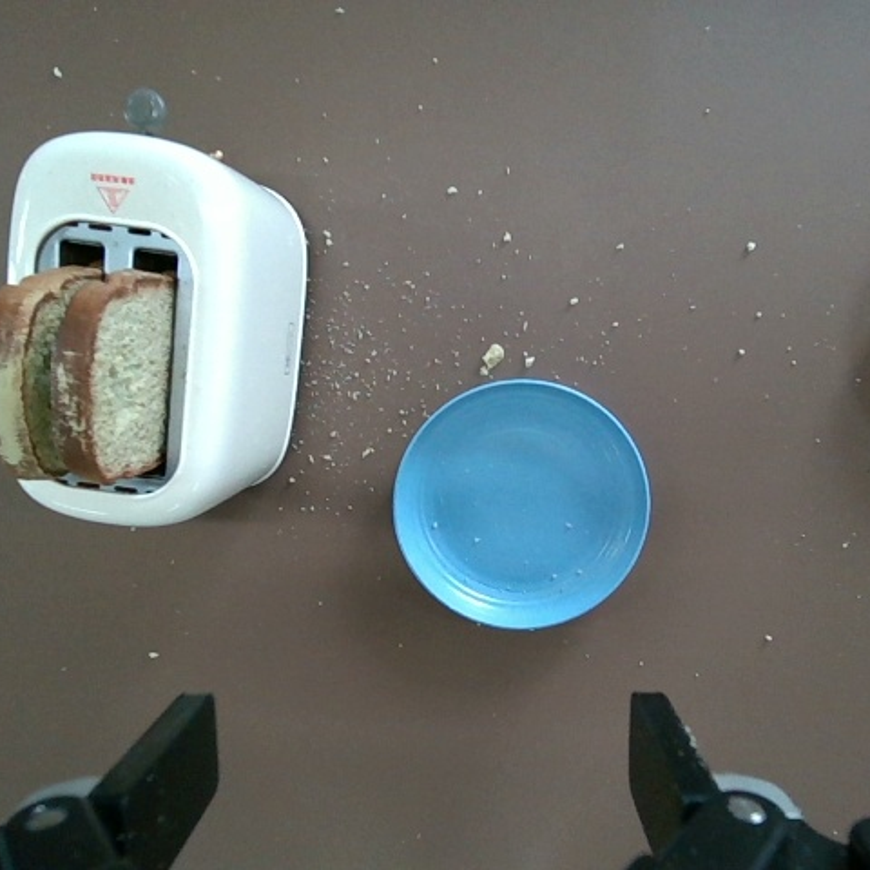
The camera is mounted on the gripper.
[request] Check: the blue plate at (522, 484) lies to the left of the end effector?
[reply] No.
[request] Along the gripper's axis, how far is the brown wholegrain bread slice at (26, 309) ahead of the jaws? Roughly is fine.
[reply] Estimated 17 centimeters.
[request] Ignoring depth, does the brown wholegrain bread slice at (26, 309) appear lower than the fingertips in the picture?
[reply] No.
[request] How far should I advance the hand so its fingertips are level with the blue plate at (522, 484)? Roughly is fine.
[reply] Around 39 centimeters forward.
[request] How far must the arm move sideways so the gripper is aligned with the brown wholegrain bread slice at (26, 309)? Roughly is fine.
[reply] Maybe 20 centimeters left.
